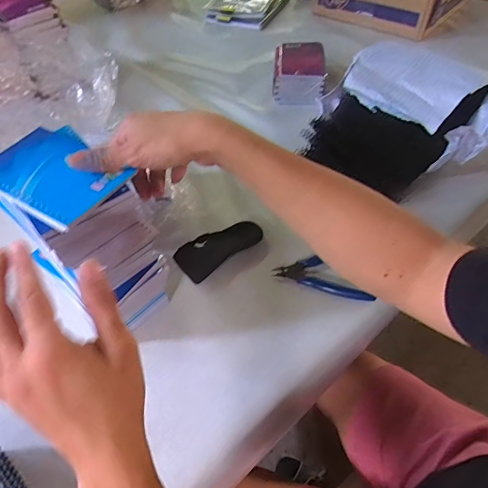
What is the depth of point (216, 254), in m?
0.530
